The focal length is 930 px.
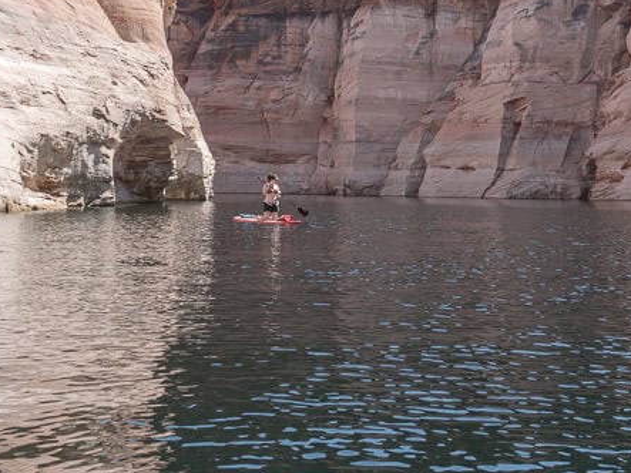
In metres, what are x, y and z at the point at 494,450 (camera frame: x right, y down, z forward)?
(1.35, 1.60, 7.14)

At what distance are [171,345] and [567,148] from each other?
63285 millimetres

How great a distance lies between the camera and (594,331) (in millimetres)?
11812

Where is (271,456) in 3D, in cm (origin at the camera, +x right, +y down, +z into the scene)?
(-32, 160, 699)

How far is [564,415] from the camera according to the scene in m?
8.08

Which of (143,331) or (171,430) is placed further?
(143,331)

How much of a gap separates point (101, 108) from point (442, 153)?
136 feet

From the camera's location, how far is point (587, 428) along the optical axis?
25.3 feet

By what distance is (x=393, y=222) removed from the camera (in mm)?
35035

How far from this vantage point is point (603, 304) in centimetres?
1402

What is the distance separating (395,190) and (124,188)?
35.0m

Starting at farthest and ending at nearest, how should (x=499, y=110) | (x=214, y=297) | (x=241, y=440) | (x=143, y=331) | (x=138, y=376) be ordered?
(x=499, y=110) > (x=214, y=297) > (x=143, y=331) > (x=138, y=376) > (x=241, y=440)

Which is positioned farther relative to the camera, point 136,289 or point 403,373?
point 136,289

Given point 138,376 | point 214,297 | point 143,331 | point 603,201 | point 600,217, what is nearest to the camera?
point 138,376

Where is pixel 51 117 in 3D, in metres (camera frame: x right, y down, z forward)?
(-10.43, -4.74, 36.58)

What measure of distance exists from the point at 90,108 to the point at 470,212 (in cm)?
1801

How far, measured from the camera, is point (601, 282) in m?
16.5

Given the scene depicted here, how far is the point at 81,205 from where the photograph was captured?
39998mm

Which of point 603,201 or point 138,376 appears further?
point 603,201

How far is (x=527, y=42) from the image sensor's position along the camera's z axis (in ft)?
241

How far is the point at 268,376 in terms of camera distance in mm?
9356

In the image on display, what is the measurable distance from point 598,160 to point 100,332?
193 feet

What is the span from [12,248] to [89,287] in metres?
5.69
